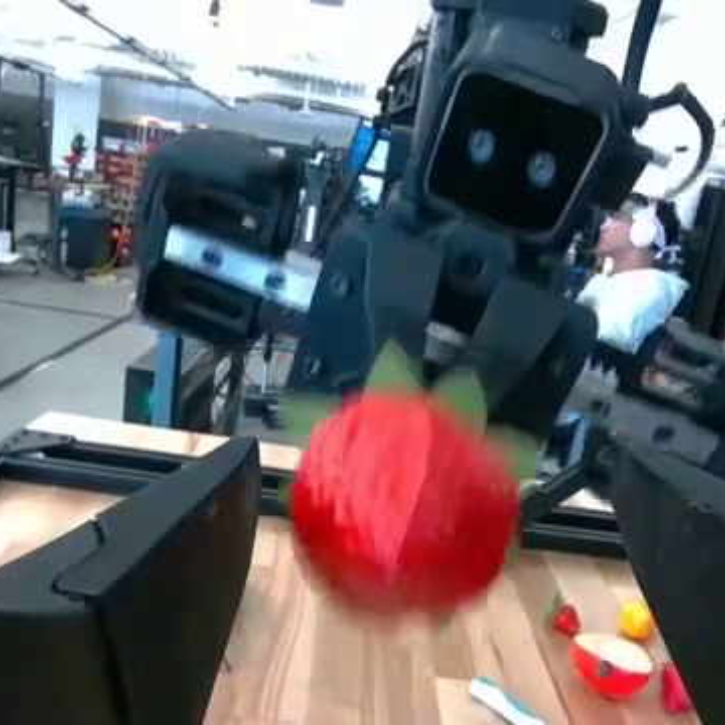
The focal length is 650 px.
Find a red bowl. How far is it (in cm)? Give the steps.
Position in the image: (613, 663)
Opposite edges: (574, 666), (653, 666)
Size in pixels = 653 − 574 = 79 px
Actual size ≈ 5.4 cm
Distance = focal length × actual size ÷ size in pixels = 650 × 5.4 ÷ 79 = 44.4 cm
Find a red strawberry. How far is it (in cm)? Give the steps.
Position in the image: (403, 494)
Opposite edges: (291, 504), (518, 504)
Size in pixels = 518 − 291 = 227 px
Actual size ≈ 3.1 cm
Distance = focal length × actual size ÷ size in pixels = 650 × 3.1 ÷ 227 = 8.9 cm
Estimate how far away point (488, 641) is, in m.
0.512
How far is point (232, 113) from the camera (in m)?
4.951
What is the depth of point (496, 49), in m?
0.176
